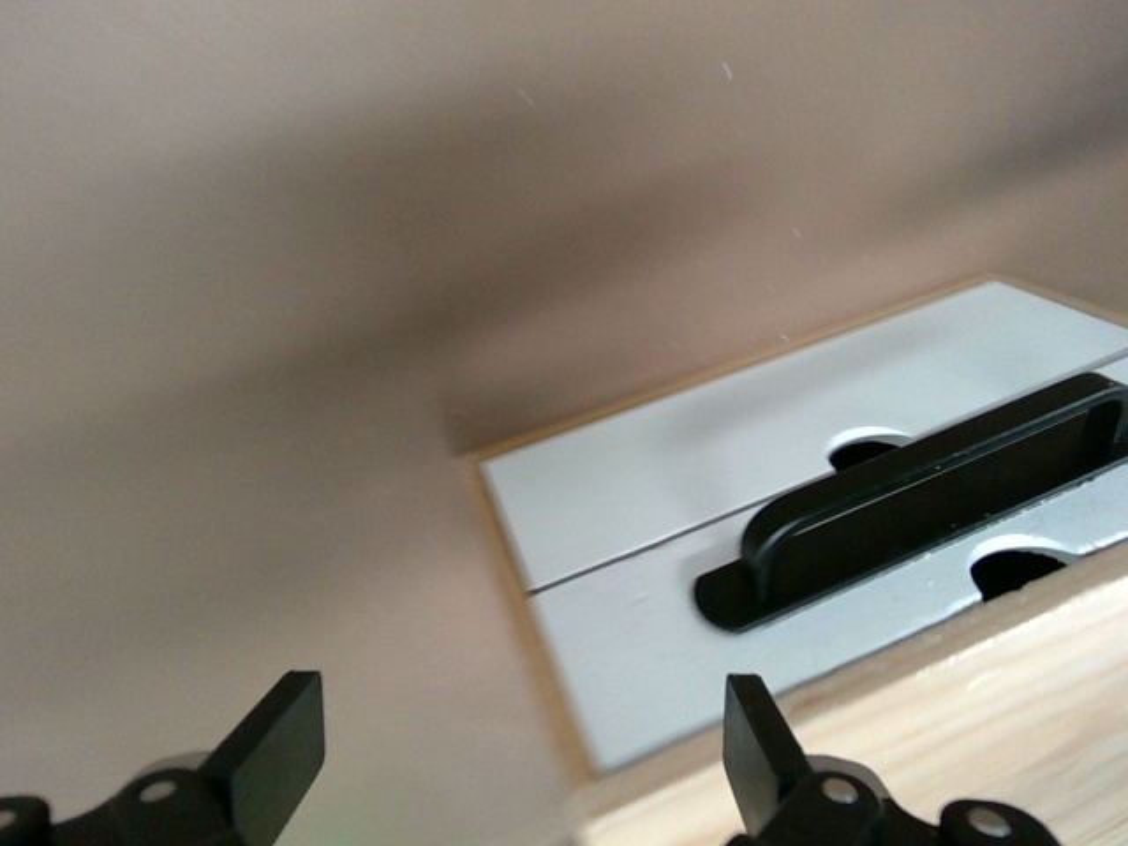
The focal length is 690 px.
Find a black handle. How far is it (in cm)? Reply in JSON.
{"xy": [915, 513], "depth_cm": 26.2}
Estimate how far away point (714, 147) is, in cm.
33.3
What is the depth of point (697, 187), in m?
0.340
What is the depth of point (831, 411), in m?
0.340
